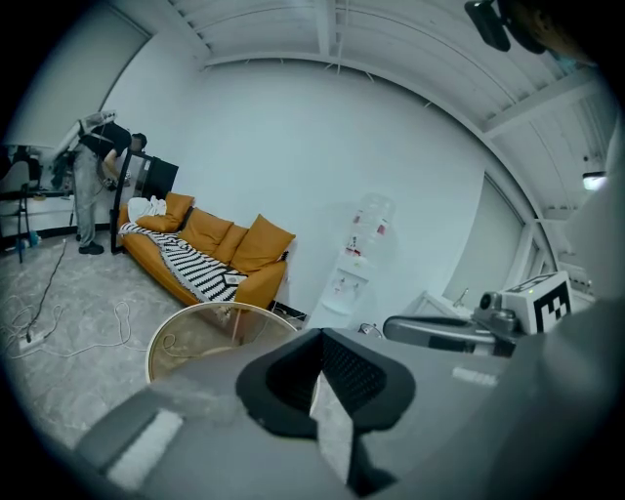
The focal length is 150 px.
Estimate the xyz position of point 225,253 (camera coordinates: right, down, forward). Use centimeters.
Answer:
(-71.6, 1.3, 106.6)

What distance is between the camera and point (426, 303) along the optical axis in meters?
1.15

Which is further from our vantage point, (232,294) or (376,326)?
(376,326)

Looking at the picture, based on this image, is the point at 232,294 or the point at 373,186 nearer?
the point at 232,294

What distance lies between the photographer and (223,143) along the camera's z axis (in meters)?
1.17

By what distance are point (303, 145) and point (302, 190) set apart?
424mm

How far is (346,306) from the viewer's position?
1001 mm

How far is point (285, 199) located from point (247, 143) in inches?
28.34

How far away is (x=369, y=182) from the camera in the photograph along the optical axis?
1116 mm

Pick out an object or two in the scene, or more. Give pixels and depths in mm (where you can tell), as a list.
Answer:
- person [92,176]
- orange sofa [211,257]: 1027 mm

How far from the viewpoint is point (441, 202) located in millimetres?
1068

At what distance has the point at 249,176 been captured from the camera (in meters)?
1.20

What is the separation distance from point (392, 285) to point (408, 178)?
96.3cm

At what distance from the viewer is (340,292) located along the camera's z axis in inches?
39.18

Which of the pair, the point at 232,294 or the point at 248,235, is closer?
the point at 232,294

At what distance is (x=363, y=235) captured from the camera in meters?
0.94

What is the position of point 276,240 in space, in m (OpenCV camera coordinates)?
(-0.302, -0.087, 1.136)

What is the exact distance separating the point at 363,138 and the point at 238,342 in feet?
5.79
